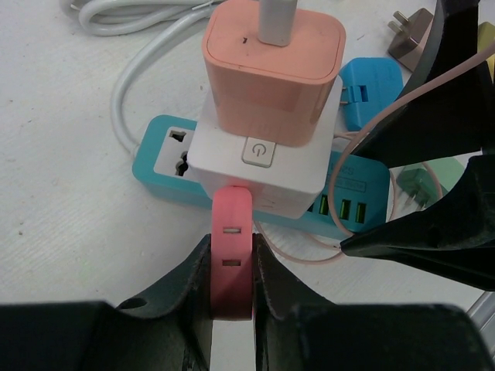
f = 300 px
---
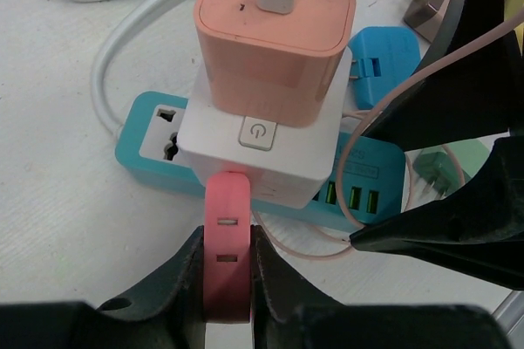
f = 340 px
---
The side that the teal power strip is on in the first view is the right.
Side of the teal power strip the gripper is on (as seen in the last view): left
